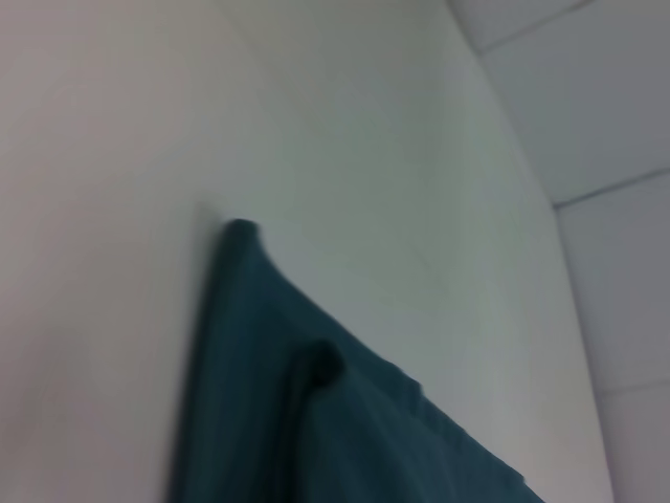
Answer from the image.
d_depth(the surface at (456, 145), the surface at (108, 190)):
499 mm.
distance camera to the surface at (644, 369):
1009 mm.
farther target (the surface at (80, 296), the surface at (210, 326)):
The surface at (210, 326).
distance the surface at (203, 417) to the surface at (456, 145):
566 mm.
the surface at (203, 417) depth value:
242 mm.
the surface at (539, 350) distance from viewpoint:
779 mm.
